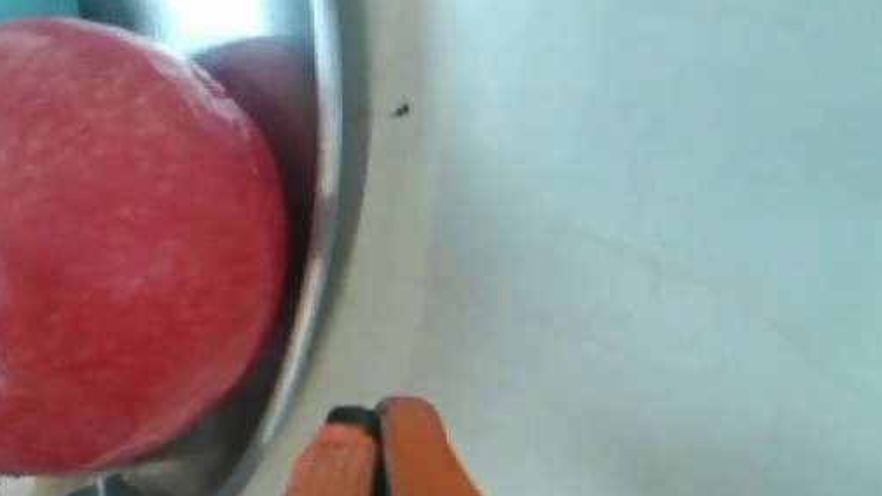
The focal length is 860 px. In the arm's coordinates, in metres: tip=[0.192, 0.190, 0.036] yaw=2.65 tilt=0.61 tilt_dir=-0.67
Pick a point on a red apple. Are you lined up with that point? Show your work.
Red apple: pixel (46, 231)
Spot straight below the gripper: (506, 376)
Error right in the picture ≈ -0.043 m
Error up in the picture ≈ 0.031 m
Picture right, in the arm's axes = (cos(yaw), sin(yaw)) = (cos(2.65), sin(2.65)) = (-0.882, 0.472)
Picture up, in the arm's axes = (-sin(yaw), cos(yaw)) = (-0.472, -0.882)
Move = error right * picture right + error up * picture up = -0.043 * (-0.882, 0.472) + 0.031 * (-0.472, -0.882) = (0.023, -0.048) m
Target = tip + move = (0.192, 0.190) + (0.023, -0.048) = (0.215, 0.142) m
Length of the move = sqrt(0.023^2 + (-0.048)^2) = 0.053 m
Lined up (within 0.02 m)? 0.053 >= 0.02, so no
